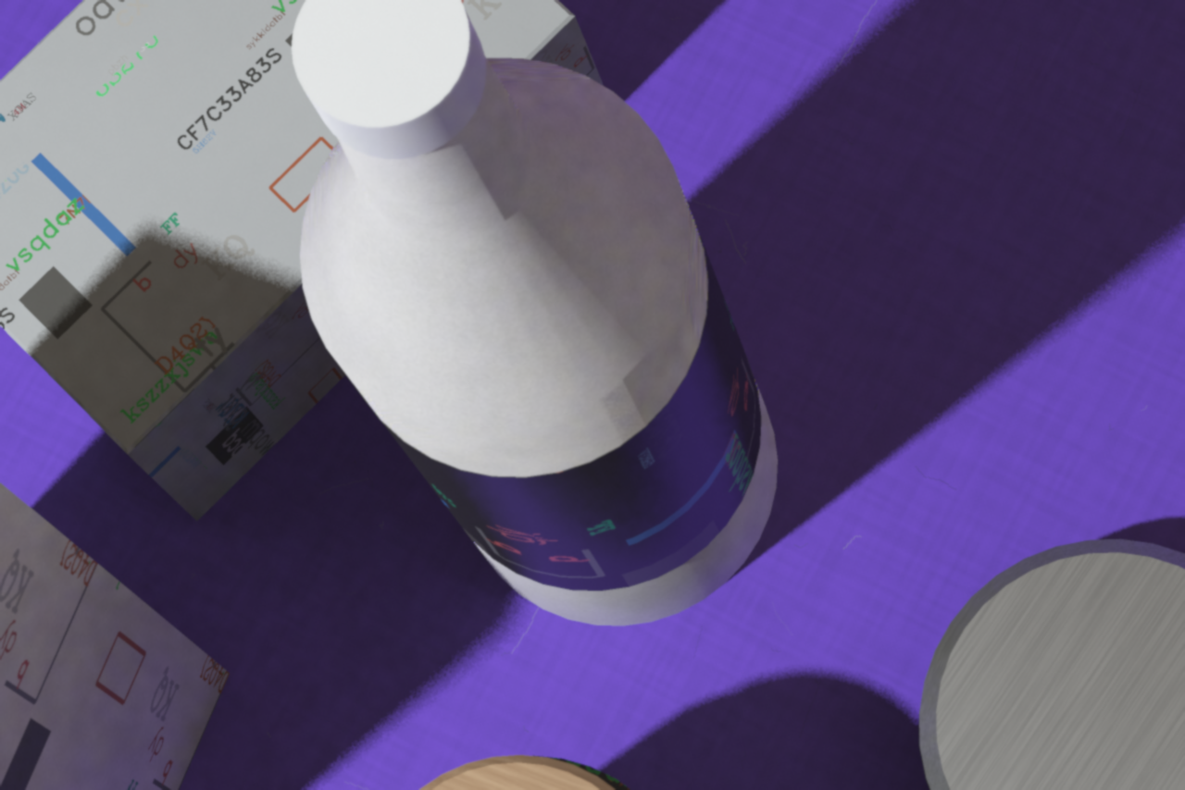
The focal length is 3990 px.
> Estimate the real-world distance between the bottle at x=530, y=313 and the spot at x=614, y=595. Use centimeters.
Roughly 18.2 centimeters.
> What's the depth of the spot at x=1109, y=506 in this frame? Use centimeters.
Approximately 93.1 centimeters.
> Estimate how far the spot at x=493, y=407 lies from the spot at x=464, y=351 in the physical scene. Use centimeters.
They're about 1.8 centimeters apart.
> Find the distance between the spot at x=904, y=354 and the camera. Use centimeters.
The spot at x=904, y=354 sits about 94.7 centimeters away.
